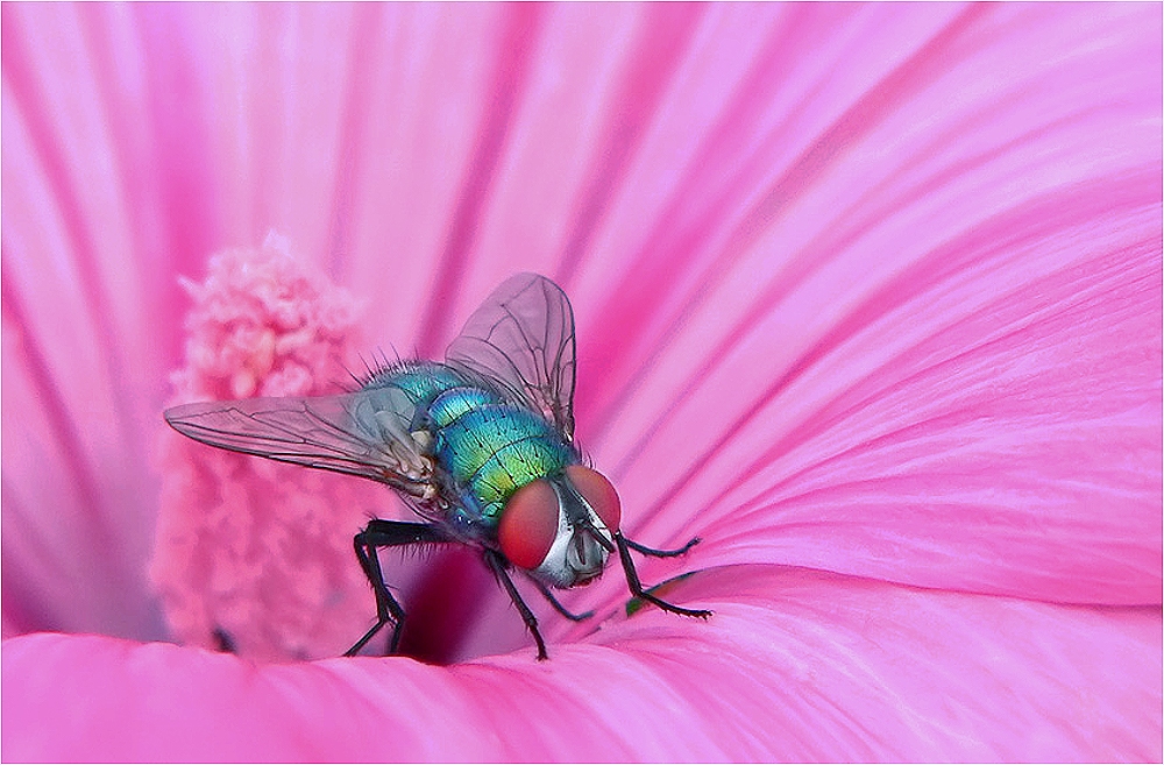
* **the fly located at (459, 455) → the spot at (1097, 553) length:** 0.6 inches
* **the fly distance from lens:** 2.0 inches
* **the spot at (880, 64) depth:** 2.1 inches
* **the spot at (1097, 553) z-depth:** 1.7 inches
